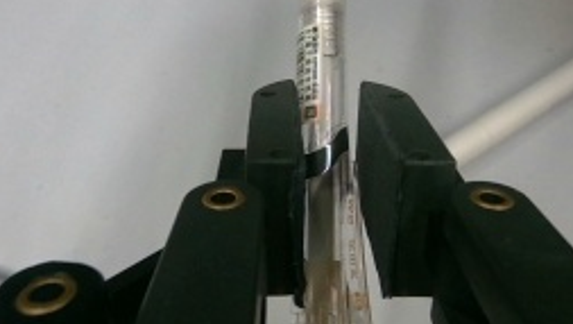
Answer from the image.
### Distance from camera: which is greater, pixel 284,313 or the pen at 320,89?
pixel 284,313

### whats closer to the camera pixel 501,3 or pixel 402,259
pixel 402,259

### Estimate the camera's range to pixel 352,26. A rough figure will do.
roughly 22 centimetres

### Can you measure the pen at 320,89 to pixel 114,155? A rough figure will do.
roughly 13 centimetres

